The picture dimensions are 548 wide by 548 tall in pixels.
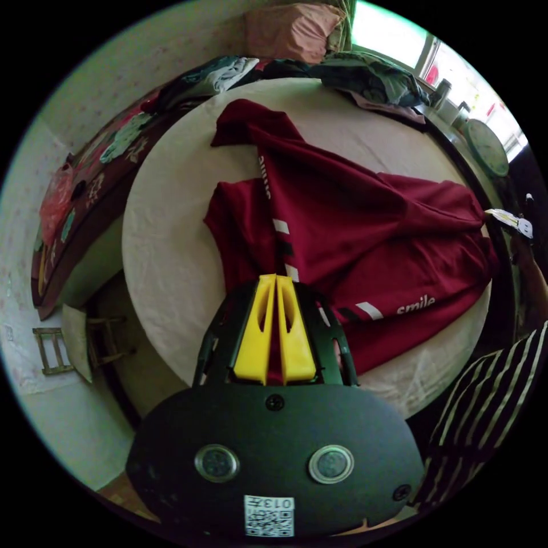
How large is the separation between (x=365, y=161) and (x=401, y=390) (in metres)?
0.378

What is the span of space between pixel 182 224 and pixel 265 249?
127 mm

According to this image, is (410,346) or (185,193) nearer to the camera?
(410,346)

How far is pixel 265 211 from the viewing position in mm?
187

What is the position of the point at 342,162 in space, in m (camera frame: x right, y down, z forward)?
(0.084, -0.148, 0.164)

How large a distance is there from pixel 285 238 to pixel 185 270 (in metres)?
0.131

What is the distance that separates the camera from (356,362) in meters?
0.158

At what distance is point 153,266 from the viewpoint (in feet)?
0.616

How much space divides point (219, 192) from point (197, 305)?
0.468ft

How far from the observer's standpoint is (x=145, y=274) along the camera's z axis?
18.6cm

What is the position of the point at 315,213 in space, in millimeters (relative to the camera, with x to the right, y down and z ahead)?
(49, -81, 189)

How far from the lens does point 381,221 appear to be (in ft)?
0.572

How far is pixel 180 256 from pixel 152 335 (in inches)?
4.68

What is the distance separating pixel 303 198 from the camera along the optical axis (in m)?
0.191

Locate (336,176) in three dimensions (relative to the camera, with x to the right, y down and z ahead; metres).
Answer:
(0.076, -0.128, 0.170)

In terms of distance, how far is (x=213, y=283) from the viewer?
18.2 centimetres

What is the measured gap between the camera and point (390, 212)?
0.170 meters

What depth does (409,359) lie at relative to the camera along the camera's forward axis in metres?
0.164

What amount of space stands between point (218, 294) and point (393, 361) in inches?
9.69
